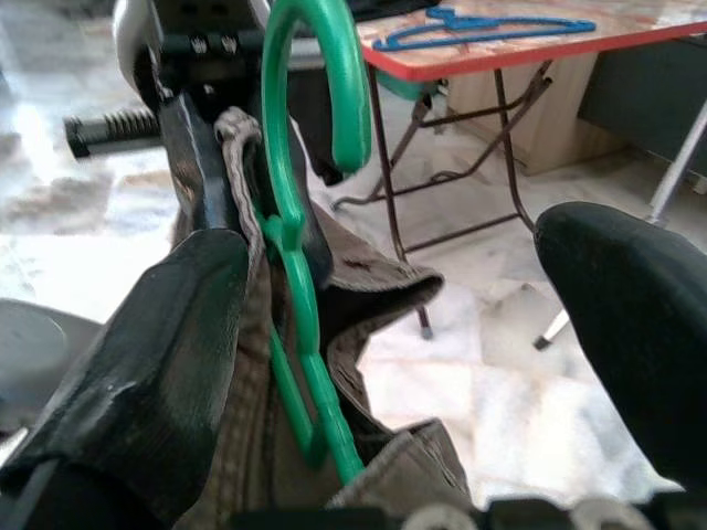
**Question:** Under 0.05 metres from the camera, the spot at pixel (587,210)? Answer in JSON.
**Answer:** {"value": false}

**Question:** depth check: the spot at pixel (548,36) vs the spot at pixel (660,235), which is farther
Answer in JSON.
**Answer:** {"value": "spot at pixel (548,36)"}

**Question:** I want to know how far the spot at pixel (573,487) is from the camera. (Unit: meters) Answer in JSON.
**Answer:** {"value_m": 0.843}

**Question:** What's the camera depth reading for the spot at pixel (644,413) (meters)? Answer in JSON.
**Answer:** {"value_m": 0.070}

